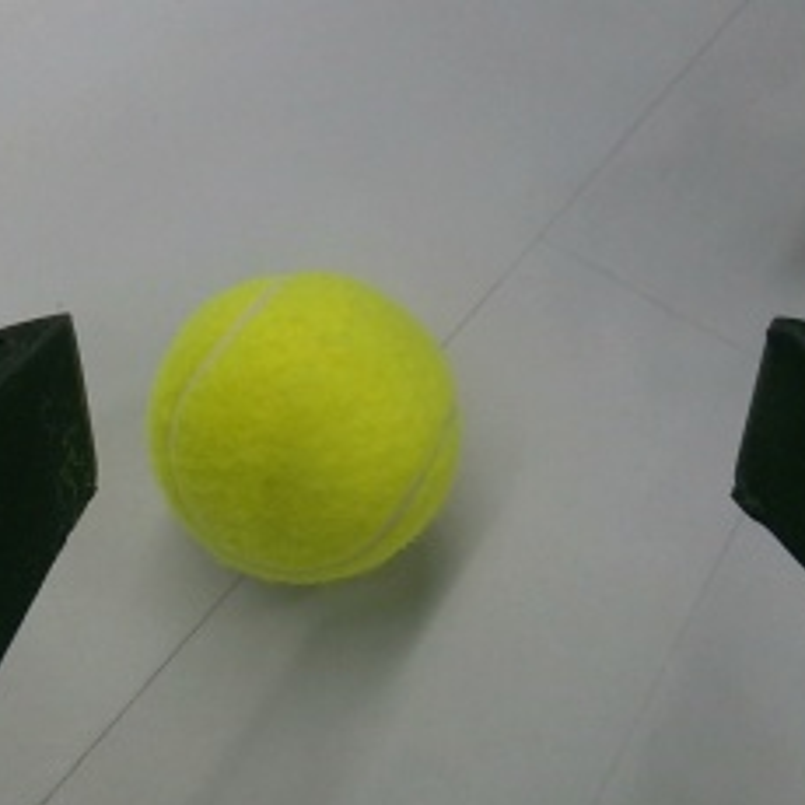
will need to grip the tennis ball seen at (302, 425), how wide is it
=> Maybe 6 centimeters.
